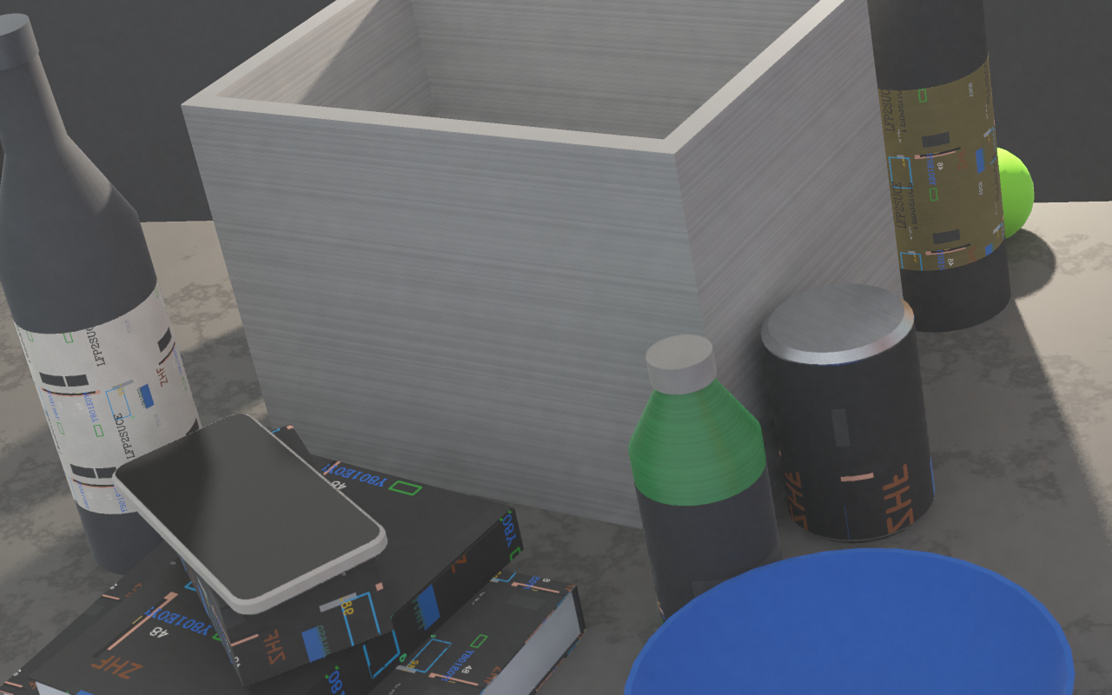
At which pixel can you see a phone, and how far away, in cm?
(248,513), 105.8 cm

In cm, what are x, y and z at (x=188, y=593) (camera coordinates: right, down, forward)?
(-17.6, 11.8, 110.9)

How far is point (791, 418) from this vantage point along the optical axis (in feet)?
3.657

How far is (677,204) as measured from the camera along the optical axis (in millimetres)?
1061

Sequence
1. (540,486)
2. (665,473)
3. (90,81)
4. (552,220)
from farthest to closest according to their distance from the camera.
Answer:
(90,81) > (540,486) > (552,220) > (665,473)

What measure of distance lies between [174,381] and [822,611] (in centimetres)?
36.9

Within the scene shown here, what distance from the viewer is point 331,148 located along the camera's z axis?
3.820ft

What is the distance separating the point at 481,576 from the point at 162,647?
0.155m

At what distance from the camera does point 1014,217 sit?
4.440 feet

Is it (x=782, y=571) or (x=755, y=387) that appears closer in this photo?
(x=782, y=571)

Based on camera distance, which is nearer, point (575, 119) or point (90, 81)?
point (575, 119)

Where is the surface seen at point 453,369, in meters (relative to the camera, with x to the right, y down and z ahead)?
(-0.053, 0.012, 1.199)

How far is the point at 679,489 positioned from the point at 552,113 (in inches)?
14.29

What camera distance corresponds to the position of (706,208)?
3.537ft

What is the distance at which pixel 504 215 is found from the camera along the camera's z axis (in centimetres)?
112.3

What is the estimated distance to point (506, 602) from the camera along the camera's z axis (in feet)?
3.606

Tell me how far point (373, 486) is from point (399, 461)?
9.8 centimetres

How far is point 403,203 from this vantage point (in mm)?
1157
